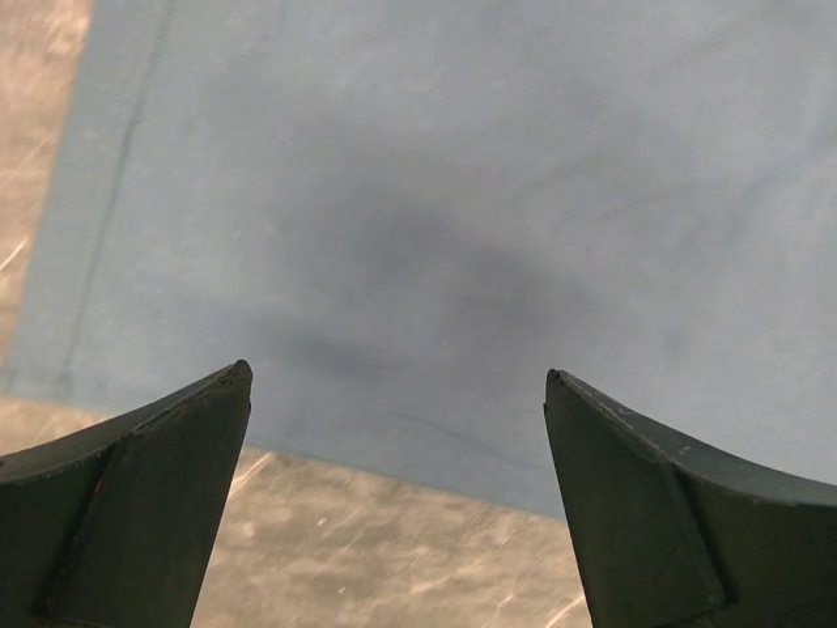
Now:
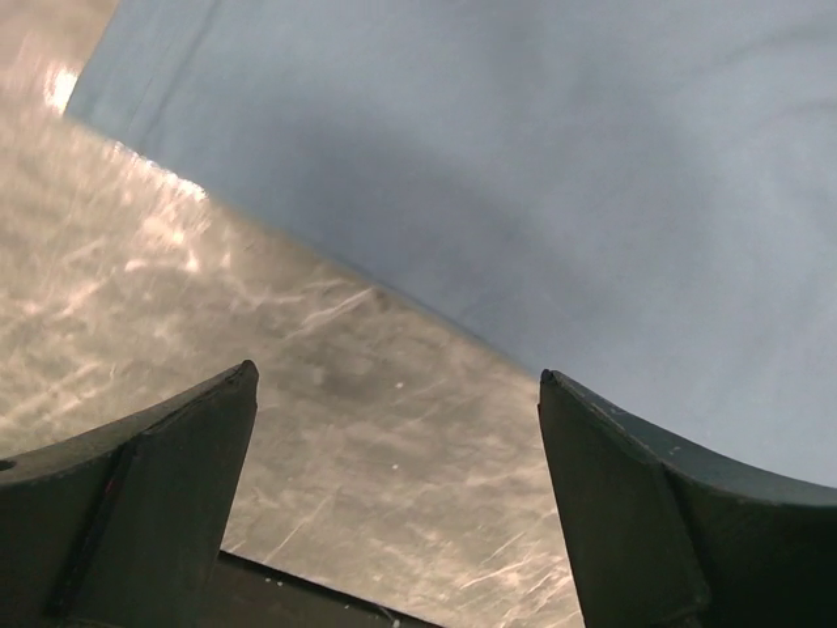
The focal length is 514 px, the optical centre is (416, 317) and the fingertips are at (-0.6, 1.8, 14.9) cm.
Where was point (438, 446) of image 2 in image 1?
[374, 565]
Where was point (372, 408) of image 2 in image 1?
[302, 546]
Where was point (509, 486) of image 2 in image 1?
[454, 586]
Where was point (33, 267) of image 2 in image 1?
out of view
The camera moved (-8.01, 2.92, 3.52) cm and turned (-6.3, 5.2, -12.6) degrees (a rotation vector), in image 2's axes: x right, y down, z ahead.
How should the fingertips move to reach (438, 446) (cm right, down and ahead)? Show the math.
In image 1: (374, 565)
Lens distortion: small
Corrected for the turn = (374, 565) rotated by (6.3, -5.2, 12.6) degrees = (284, 483)
Parallax in x = 284 - 438 = -154 px
Pixels from centre = 284 - 416 = -132 px
Depth = (focal length * move right - pixels from centre * move ahead) / parallax = (514 * (-8.01) - (-132) * 3.52) / (-154) = (-4117.14 - (-464.64)) / (-154) = -3652.5 / (-154) = 23.7 cm
Right of the camera = (x - centre x) * depth / focal length = (438 - 416) * 23.7 / 514 = 1.0 cm
Down from the camera = (y - centre y) * depth / focal length = (446 - 317) * 23.7 / 514 = 5.9 cm
From the fingertips = (right, down, depth) - fingertips = (1.0, 5.9, 23.7) - (-0.6, 1.8, 14.9) = (1.6, 4.1, 8.8) cm
Between the fingers? no
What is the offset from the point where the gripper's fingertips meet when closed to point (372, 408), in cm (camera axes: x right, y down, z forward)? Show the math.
In image 1: (302, 546)
Lens distortion: small
Corrected for the turn = (302, 546) rotated by (6.3, -5.2, 12.6) degrees = (217, 452)
Parallax in x = 217 - 372 = -155 px
Pixels from centre = 217 - 416 = -199 px
Depth = (focal length * move right - pixels from centre * move ahead) / parallax = (514 * (-8.01) - (-199) * 3.52) / (-155) = (-4117.14 - (-700.48)) / (-155) = -3416.66 / (-155) = 22.0 cm
Right of the camera = (x - centre x) * depth / focal length = (372 - 416) * 22.0 / 514 = -1.9 cm
Down from the camera = (y - centre y) * depth / focal length = (408 - 317) * 22.0 / 514 = 3.9 cm
From the fingertips = (right, down, depth) - fingertips = (-1.9, 3.9, 22.0) - (-0.6, 1.8, 14.9) = (-1.3, 2.1, 7.1) cm
Between the fingers? no
